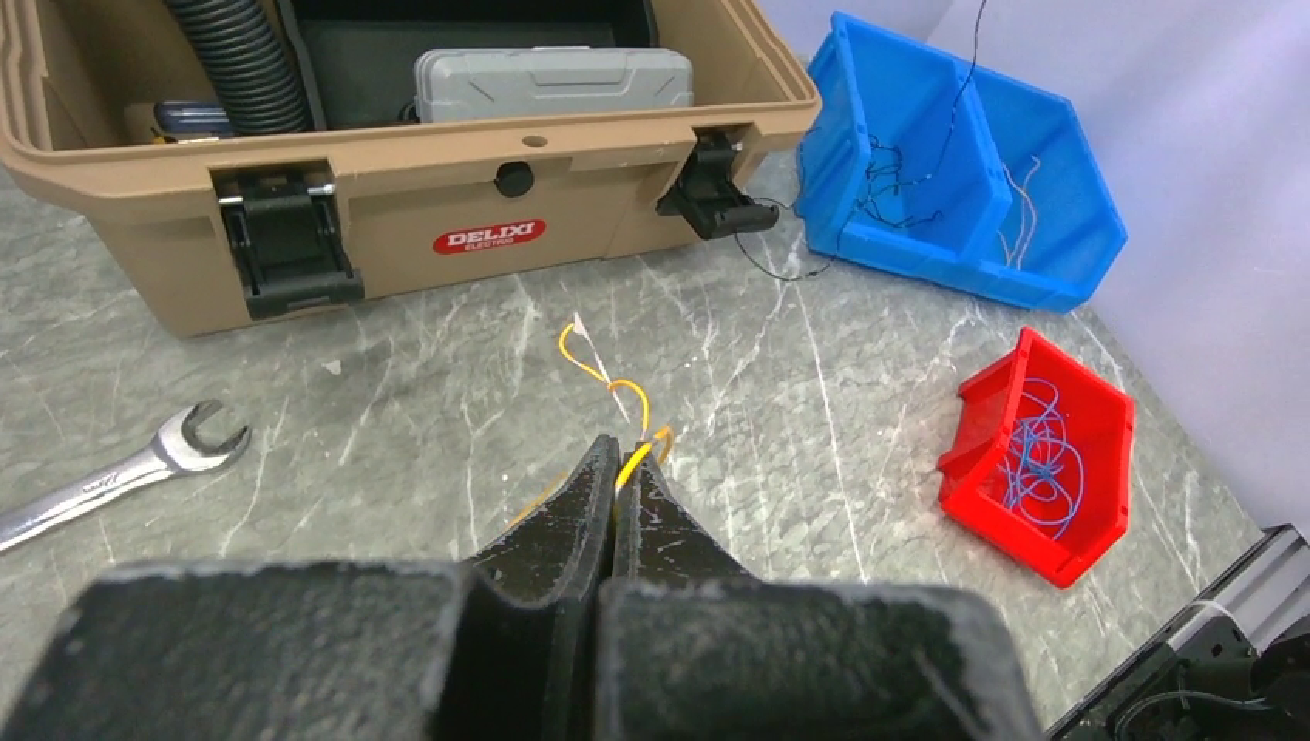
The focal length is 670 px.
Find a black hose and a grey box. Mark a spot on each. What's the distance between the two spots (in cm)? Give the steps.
Black hose: at (234, 64), depth ≈ 38.6 cm
Grey box: at (549, 79), depth ≈ 43.6 cm
Difference in the image plane ≈ 17.7 cm
Depth difference = 43.6 - 38.6 = 5.0 cm
Straight-line distance = √(difference in the image plane² + depth difference²) = √(17.7² + 5.0²) = 18.4 cm
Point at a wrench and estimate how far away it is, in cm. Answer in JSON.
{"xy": [116, 477], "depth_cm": 37.1}
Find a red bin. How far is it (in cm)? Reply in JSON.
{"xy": [972, 422], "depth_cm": 58.0}
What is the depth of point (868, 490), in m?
0.542
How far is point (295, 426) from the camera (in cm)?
42.0
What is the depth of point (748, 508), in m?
0.498
